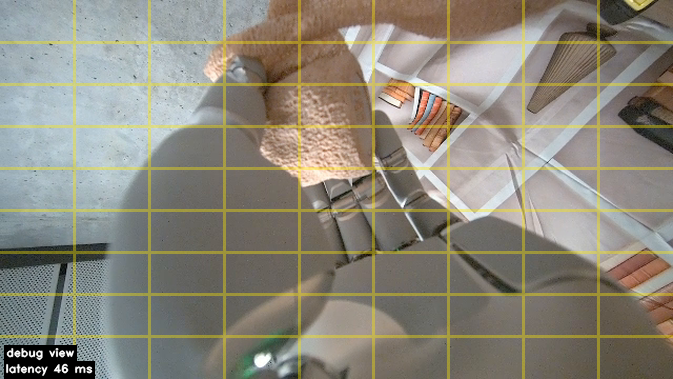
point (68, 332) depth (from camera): 36.1 inches.
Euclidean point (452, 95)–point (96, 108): 41.1 inches.
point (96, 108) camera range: 29.0 inches.
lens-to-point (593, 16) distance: 15.0 inches.
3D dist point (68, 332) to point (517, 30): 65.4 inches.
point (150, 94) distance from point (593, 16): 43.1 inches.
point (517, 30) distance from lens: 17.9 inches.
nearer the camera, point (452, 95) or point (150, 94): Point (452, 95).
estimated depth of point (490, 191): 18.9 inches.
